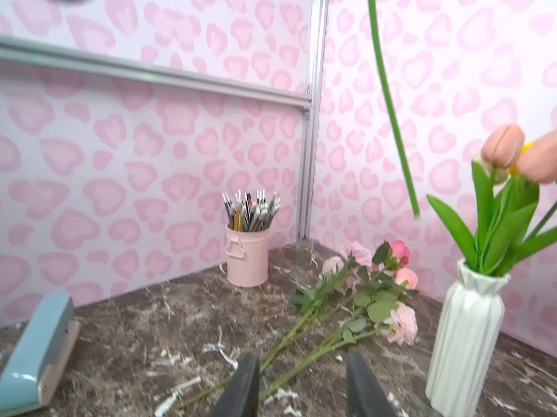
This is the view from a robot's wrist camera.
**Question:** camera to the surface at 130,79 distance pls
(A) 25.6 centimeters
(B) 11.8 centimeters
(C) 5.4 centimeters
(D) 55.6 centimeters
**Answer:** D

**Question:** Estimate, in the real 3D scene, the distance from the surface at 428,86 to the surface at 238,337.
(A) 60.6 centimeters
(B) 31.1 centimeters
**Answer:** A

**Question:** depth of the surface at 420,236
(A) 29.1 centimeters
(B) 61.5 centimeters
**Answer:** B

**Question:** Estimate the camera's range to the surface at 428,86.
(A) 100.3 centimeters
(B) 57.3 centimeters
**Answer:** B

